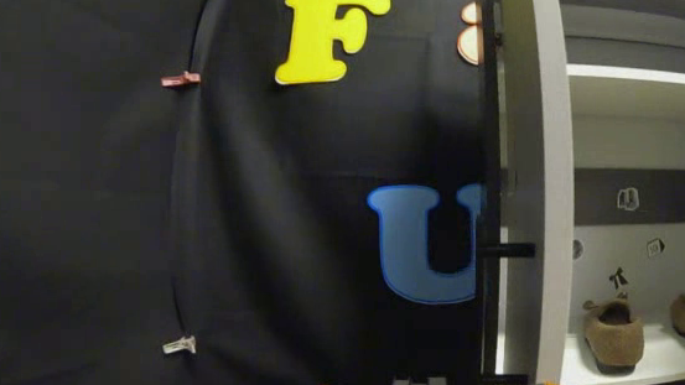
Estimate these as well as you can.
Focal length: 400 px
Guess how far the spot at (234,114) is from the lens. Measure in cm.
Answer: 97.3 centimeters from the camera.
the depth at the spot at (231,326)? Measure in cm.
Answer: I'd estimate 94.2 centimeters.
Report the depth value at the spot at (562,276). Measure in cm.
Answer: About 17.9 centimeters.
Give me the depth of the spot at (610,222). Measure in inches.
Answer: Its depth is about 24.3 inches.
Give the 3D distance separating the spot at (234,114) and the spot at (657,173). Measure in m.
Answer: I'd say 0.975 meters.
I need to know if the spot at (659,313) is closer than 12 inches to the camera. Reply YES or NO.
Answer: NO.
